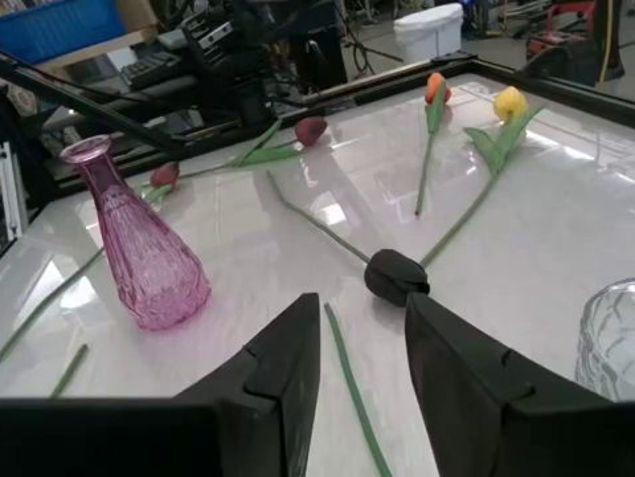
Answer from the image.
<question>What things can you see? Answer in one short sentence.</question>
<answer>I can see several artificial flowers, loose green stems, a pink glass vase, a clear glass container, a white bucket, a blue bin and my black gripper fingers.</answer>
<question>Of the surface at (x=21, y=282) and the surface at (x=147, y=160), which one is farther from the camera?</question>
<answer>the surface at (x=147, y=160)</answer>
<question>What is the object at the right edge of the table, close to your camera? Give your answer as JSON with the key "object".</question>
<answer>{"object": "clear glass container"}</answer>
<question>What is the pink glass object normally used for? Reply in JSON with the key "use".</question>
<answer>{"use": "holding cut flowers"}</answer>
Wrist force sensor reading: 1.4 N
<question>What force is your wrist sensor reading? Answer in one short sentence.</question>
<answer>My wrist force sensor reads 1.4 N.</answer>
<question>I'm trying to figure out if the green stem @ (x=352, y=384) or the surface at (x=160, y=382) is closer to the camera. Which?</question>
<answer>the green stem @ (x=352, y=384)</answer>
